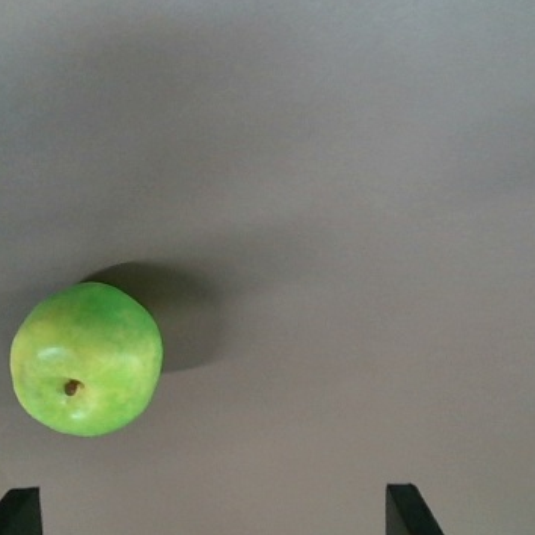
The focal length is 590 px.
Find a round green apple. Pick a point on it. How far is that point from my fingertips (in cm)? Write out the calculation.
Where the fingertips would meet: at (214, 496), depth: about 16.4 cm
Round green apple: at (86, 349), depth: about 29.3 cm
Ahead = object depth - fingertip depth = 29.3 - 16.4 = 12.9 cm
Right of the fingertips: about -7.2 cm
Down from the fingertips: about -2.7 cm
Straight-line distance = sqrt(ahead^2 + right^2 + down^2) = sqrt(12.9^2 + (-7.2)^2 + (-2.7)^2) = 15.0 cm
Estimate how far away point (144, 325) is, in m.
0.321
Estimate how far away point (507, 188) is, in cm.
31.9
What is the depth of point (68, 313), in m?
0.301
